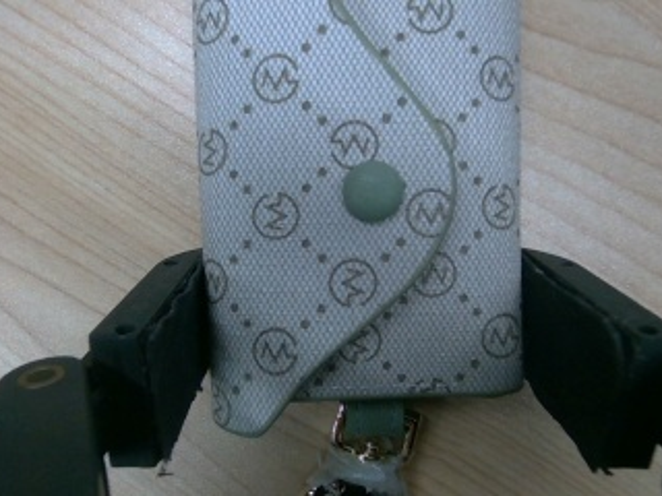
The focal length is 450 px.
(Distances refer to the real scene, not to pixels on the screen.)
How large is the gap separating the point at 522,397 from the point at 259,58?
0.092 meters

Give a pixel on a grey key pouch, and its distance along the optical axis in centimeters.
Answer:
[356, 135], 6.8 centimeters

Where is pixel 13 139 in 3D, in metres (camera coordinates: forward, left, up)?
(0.105, 0.076, 0.026)

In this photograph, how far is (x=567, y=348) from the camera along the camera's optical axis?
0.072 meters

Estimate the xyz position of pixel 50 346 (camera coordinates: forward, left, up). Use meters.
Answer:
(0.108, 0.068, -0.024)

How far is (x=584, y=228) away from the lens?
0.334ft

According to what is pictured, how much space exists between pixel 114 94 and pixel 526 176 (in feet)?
0.318

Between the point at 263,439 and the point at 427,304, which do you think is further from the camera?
the point at 263,439

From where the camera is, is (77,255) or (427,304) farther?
(77,255)

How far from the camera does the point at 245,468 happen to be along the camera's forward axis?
107 mm

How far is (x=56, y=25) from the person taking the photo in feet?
0.339

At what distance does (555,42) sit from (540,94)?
0.012 metres

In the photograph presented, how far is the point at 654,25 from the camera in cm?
9.9

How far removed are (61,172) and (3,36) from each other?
0.113 feet

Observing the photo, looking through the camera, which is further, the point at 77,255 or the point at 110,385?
the point at 77,255

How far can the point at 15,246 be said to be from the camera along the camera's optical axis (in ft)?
0.351

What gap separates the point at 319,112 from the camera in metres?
0.069

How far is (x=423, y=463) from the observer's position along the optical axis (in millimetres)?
106
